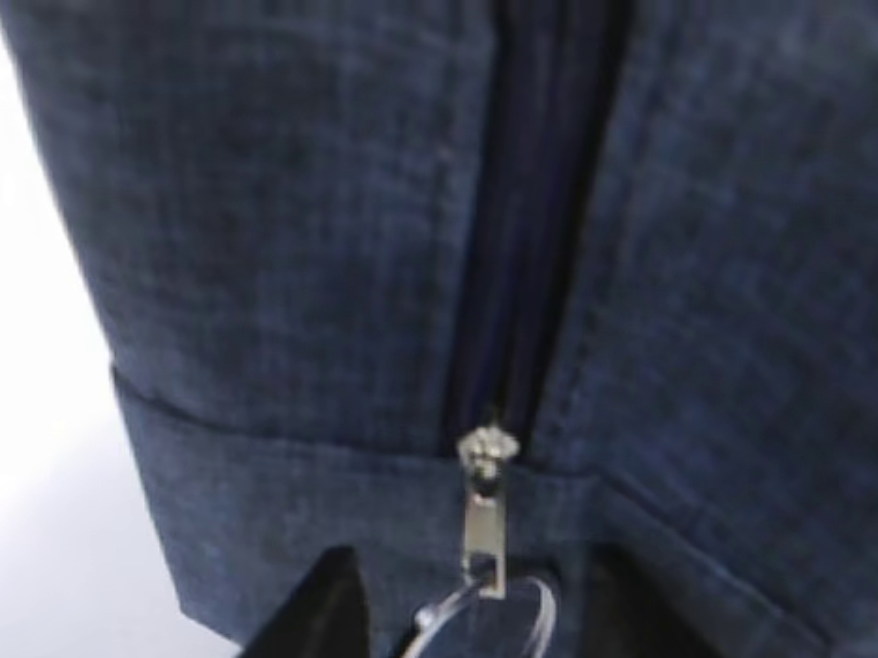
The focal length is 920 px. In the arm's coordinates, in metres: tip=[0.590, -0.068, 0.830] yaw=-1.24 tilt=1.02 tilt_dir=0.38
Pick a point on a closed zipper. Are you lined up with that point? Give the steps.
Closed zipper: at (518, 209)
Where the gripper would land if lowered straight down: (466, 609)
Error right in the image ≈ 0.007 m
Error up in the image ≈ 0.014 m
Image right, in the arm's axes = (cos(yaw), sin(yaw)) = (cos(-1.24), sin(-1.24)) = (0.325, -0.946)
Image up, in the arm's axes = (-sin(yaw), cos(yaw)) = (0.946, 0.325)
Move = error right × image right + error up × image up = 0.007 × (0.325, -0.946) + 0.014 × (0.946, 0.325) = (0.016, -0.002) m
New position = tip + move = (0.590, -0.068) + (0.016, -0.002) = (0.606, -0.070) m
Length of the move = √(0.016² + (-0.002)²) = 0.016 m
Lined up (within 0.02 m)? 0.016 < 0.02, so yes
